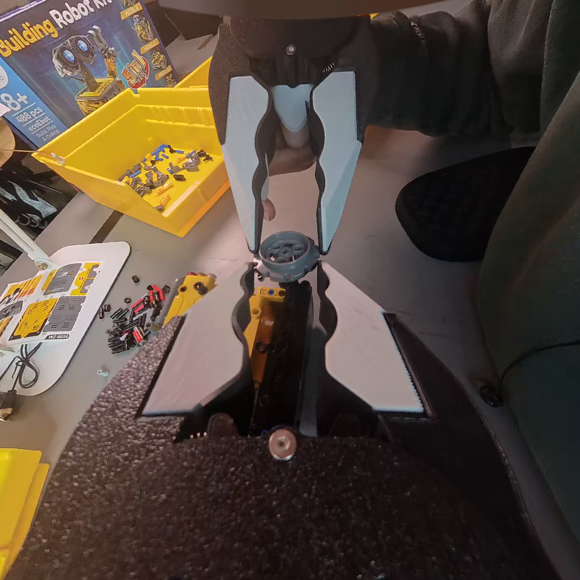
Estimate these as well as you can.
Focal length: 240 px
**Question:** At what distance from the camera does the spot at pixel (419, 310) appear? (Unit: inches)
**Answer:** About 9.0 in.

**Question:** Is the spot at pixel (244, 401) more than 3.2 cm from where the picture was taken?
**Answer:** yes

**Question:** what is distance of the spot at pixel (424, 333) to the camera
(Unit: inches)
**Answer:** Estimated at 8.6 in.

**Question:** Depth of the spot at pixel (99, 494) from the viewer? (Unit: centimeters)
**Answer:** 4.8 cm.

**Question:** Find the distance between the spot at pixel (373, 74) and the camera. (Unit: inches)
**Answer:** 5.3 in or so.

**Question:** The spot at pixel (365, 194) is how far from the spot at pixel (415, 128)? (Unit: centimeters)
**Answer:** Somewhere around 8.4 cm.

